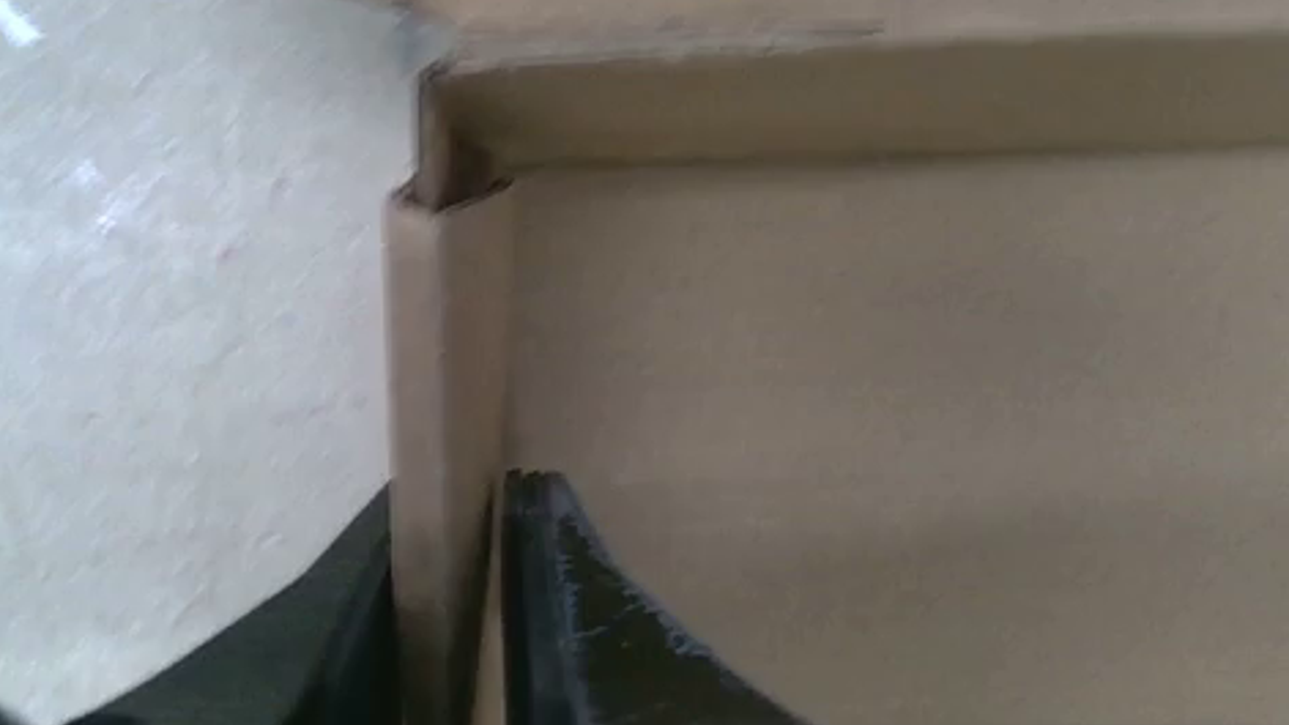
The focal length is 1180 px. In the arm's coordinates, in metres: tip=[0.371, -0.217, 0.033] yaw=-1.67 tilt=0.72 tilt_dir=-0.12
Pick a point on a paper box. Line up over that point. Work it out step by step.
Paper box: pixel (1033, 225)
Where the gripper would land: (479, 471)
Gap right in the picture ≈ 0.077 m
Gap up in the picture ≈ 0.033 m
Picture right, in the arm's axes = (cos(yaw), sin(yaw)) = (cos(-1.67), sin(-1.67)) = (-0.099, -0.995)
Picture up, in the arm's axes = (-sin(yaw), cos(yaw)) = (0.995, -0.099)
Move = gap right * picture right + gap up * picture up = 0.077 * (-0.099, -0.995) + 0.033 * (0.995, -0.099) = (0.025, -0.080) m
New position = tip + move = (0.371, -0.217) + (0.025, -0.080) = (0.396, -0.297) m
Length of the move = sqrt(0.025^2 + (-0.080)^2) = 0.084 m
Lined up already (within 0.02 m)? 0.084 >= 0.02, so no
